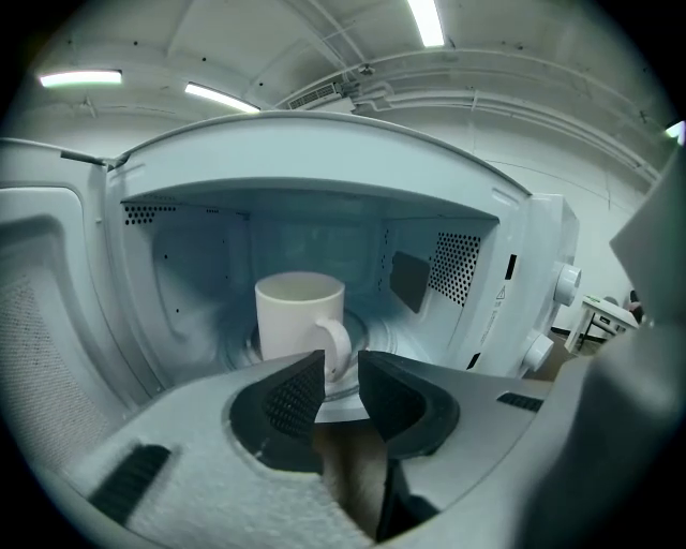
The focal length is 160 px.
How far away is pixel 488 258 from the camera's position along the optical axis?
10.2cm

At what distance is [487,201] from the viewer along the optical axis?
0.275ft

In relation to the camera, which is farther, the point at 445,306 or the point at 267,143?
the point at 445,306

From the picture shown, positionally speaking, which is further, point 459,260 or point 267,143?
point 459,260

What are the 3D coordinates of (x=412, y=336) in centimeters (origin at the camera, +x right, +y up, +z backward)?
(9.8, -9.1, -21.2)

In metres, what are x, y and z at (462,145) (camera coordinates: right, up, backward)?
(1.640, 1.755, -1.583)

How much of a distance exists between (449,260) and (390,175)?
11.8 cm

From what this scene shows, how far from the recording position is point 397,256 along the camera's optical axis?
10.83 inches

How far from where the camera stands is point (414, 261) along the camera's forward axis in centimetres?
22.0

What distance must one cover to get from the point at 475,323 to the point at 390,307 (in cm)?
17.6

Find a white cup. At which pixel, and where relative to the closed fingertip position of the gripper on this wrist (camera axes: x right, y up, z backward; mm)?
(295, 316), offset (-46, 18, -13)

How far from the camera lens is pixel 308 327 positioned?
127 mm

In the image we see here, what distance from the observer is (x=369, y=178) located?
0.075 meters

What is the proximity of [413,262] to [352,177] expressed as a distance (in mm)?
179

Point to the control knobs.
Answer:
(567, 282)

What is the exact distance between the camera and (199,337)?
0.155m

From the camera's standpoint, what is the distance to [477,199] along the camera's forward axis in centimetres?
8.3

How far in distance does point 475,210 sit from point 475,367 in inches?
6.15

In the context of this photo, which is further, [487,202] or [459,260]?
[459,260]
